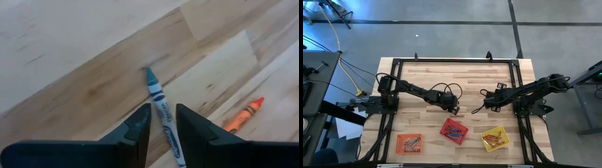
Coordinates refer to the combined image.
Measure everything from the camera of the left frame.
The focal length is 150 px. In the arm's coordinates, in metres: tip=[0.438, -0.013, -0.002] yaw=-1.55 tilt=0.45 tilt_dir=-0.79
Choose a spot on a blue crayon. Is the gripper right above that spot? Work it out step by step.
Blue crayon: pixel (159, 100)
Where the gripper would land: (164, 111)
Error right in the picture ≈ -0.005 m
Error up in the picture ≈ 0.009 m
Picture right, in the arm's axes = (cos(yaw), sin(yaw)) = (cos(-1.55), sin(-1.55)) = (0.021, -1.000)
Picture up, in the arm's axes = (-sin(yaw), cos(yaw)) = (1.000, 0.021)
Move = error right × picture right + error up × picture up = -0.005 × (0.021, -1.000) + 0.009 × (1.000, 0.021) = (0.009, 0.005) m
Target = tip + move = (0.438, -0.013) + (0.009, 0.005) = (0.447, -0.008) m
Length of the move = √(0.009² + 0.005²) = 0.010 m
Lined up (within 0.02 m)? 0.010 < 0.02, so yes
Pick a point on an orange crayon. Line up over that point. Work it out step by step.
Orange crayon: pixel (244, 114)
Where the gripper would land: (164, 111)
Error right in the picture ≈ 0.077 m
Error up in the picture ≈ -0.009 m
Picture right, in the arm's axes = (cos(yaw), sin(yaw)) = (cos(-1.55), sin(-1.55)) = (0.021, -1.000)
Picture up, in the arm's axes = (-sin(yaw), cos(yaw)) = (1.000, 0.021)
Move = error right × picture right + error up × picture up = 0.077 × (0.021, -1.000) + (-0.009) × (1.000, 0.021) = (-0.007, -0.077) m
Target = tip + move = (0.438, -0.013) + (-0.007, -0.077) = (0.431, -0.090) m
Length of the move = √((-0.007)² + (-0.077)²) = 0.077 m
Lined up before moving (within 0.02 m)? 0.077 ≥ 0.02, so no
